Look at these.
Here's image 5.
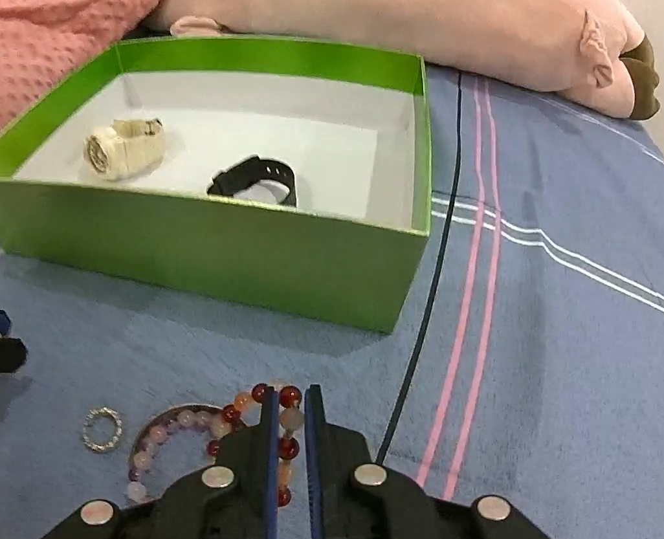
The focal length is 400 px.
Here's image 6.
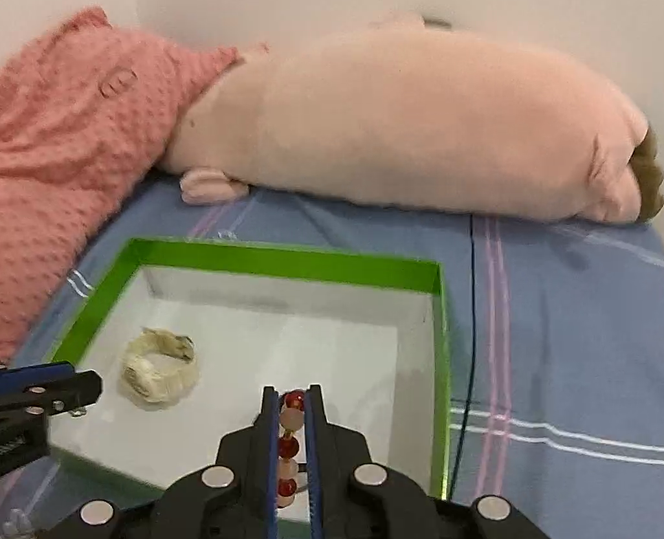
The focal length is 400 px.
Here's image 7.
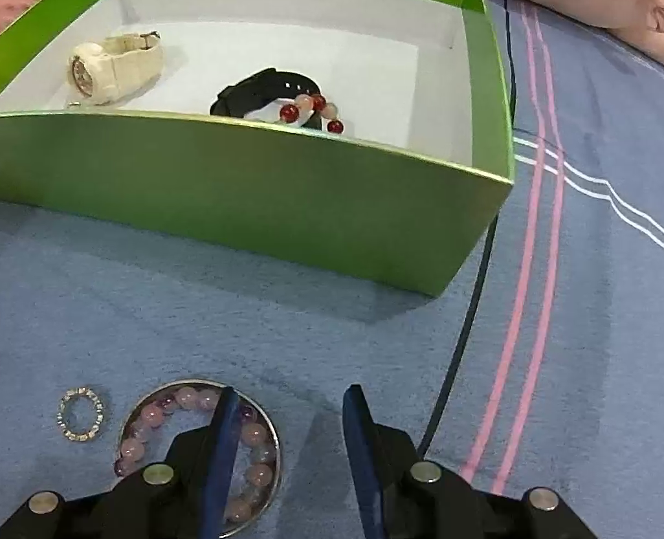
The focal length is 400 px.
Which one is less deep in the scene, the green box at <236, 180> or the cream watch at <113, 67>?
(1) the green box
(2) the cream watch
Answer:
1
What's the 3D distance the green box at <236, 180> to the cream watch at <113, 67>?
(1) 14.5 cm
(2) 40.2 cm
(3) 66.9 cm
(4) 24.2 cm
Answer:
1
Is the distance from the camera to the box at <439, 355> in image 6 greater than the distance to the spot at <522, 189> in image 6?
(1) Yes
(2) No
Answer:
2
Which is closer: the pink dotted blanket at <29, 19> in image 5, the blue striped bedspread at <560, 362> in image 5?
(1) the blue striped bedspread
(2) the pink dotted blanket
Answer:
1
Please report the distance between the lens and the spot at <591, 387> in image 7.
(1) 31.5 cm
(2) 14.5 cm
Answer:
2
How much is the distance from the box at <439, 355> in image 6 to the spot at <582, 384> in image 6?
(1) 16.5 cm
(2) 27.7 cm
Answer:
1
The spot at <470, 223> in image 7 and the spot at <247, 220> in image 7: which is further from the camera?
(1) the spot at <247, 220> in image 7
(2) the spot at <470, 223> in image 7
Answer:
1
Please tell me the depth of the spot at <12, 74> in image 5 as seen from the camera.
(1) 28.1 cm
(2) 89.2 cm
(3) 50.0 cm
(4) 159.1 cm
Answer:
1
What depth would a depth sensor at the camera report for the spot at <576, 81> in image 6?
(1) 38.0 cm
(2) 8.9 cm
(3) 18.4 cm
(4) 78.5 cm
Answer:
1
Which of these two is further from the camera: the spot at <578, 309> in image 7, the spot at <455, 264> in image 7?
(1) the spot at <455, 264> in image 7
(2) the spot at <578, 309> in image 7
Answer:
2
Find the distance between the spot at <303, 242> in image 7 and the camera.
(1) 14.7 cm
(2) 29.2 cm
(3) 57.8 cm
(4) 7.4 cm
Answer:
1
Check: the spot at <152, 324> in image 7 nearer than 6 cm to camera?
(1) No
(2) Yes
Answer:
1
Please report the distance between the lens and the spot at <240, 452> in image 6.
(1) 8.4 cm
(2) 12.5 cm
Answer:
1
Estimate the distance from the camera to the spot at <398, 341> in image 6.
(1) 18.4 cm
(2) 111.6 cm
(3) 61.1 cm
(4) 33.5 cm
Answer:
4
